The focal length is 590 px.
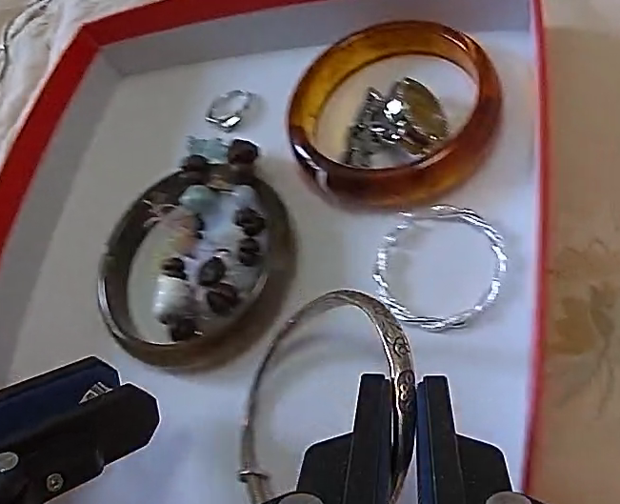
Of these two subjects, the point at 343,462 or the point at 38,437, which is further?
the point at 38,437

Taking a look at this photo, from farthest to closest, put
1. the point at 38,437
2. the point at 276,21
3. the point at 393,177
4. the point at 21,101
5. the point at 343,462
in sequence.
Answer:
the point at 21,101, the point at 276,21, the point at 393,177, the point at 38,437, the point at 343,462

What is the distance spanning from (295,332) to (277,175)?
0.059 metres

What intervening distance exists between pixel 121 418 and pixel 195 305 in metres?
0.051

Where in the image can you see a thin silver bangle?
(293, 346)

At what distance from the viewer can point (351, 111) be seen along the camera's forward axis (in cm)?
20.4

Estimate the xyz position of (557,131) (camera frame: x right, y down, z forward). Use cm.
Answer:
(8.0, -4.0, 17.8)

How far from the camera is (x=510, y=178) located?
0.570 feet

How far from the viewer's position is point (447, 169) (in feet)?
0.582

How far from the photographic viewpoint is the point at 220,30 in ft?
0.783

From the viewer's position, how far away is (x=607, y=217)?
15.9cm

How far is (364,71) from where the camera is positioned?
21.2 cm

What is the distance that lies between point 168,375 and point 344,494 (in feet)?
0.392

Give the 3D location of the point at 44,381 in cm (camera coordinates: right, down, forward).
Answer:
(-7.6, 3.6, 15.1)

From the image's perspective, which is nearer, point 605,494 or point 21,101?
point 605,494

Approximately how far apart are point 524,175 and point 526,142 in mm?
12

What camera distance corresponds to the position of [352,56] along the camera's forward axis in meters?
0.214

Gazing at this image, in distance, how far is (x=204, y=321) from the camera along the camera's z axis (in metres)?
0.188
